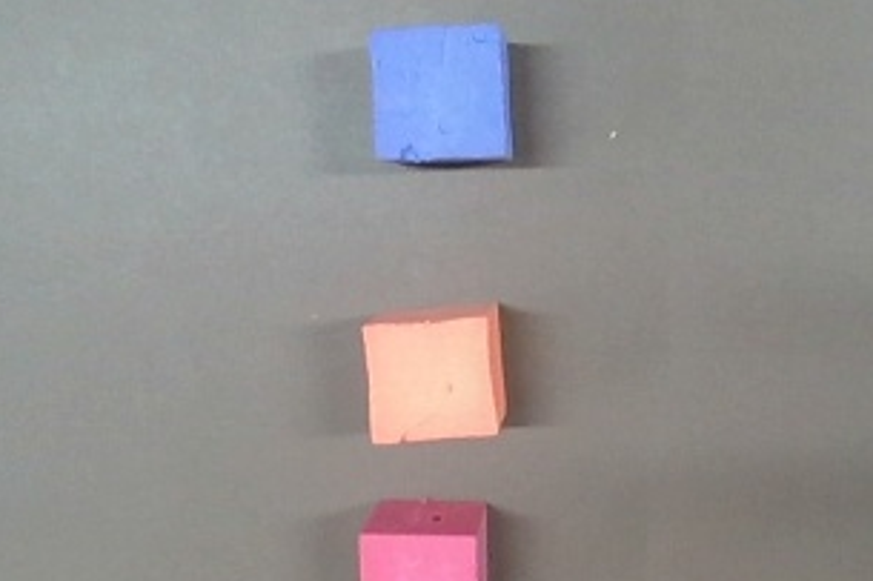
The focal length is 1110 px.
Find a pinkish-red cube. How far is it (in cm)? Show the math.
Location: (425, 579)
Opposite edges: (359, 573), (488, 573)
Span in the image = 488 - 359 = 129 px
Real span ≈ 6.5 cm
Distance = focal length × real span / span in the image = 1110 × 6.5 / 129 = 55.9 cm
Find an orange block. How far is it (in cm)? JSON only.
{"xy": [430, 376], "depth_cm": 53.6}
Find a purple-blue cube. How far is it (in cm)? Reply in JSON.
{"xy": [442, 95], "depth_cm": 51.1}
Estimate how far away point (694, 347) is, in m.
0.591
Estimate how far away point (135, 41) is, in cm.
56.2
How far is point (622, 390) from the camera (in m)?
0.597
